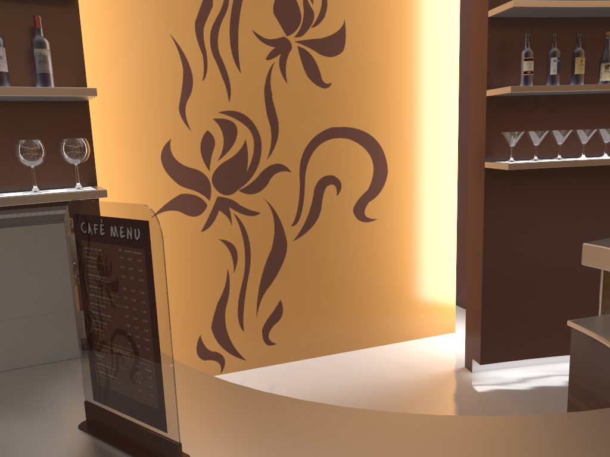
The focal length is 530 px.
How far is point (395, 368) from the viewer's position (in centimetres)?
365

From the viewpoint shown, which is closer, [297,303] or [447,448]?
[447,448]

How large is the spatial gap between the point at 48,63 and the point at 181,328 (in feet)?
6.26

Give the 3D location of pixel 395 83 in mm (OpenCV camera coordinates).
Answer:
(645, -1029, 3749)

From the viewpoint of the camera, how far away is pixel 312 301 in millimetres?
3792

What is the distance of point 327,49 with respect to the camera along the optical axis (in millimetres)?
3544

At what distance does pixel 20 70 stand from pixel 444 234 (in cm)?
302

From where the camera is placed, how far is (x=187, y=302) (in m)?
3.49

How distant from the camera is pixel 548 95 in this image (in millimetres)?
3199

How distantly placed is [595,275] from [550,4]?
5.65 ft

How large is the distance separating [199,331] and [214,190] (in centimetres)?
96

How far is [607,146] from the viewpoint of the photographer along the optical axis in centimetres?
317

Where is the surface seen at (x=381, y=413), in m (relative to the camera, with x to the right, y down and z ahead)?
(0.14, 0.34, 0.96)

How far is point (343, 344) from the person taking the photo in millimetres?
3931

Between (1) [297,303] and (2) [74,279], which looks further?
(1) [297,303]

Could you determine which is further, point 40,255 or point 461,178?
point 461,178

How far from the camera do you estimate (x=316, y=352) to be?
3.87 m

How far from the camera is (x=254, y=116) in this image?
11.3 feet

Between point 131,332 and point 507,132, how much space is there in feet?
8.86

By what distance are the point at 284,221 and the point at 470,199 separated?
4.06ft

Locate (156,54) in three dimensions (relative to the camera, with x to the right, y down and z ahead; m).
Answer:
(-0.90, -1.05, 3.19)

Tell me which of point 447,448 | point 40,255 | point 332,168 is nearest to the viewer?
point 447,448

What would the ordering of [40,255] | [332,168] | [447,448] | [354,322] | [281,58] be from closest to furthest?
[447,448] < [40,255] < [281,58] < [332,168] < [354,322]
